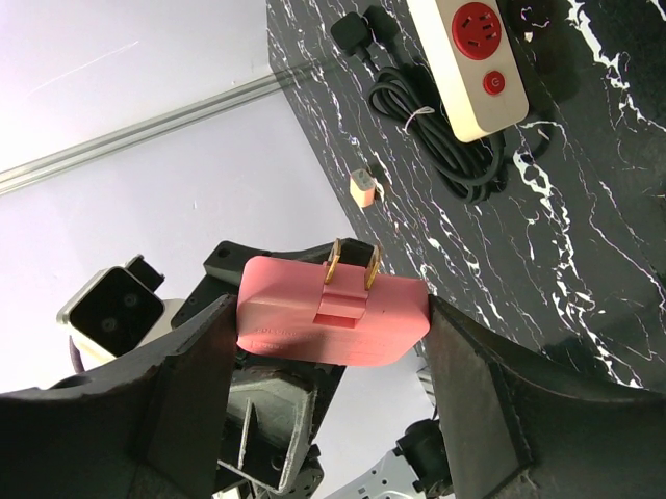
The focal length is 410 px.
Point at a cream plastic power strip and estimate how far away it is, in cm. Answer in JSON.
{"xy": [463, 36], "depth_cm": 26.3}
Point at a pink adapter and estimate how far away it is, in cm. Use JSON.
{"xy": [334, 312], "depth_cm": 12.9}
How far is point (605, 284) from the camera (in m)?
0.29
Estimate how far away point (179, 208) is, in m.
0.86
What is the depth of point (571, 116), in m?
0.26
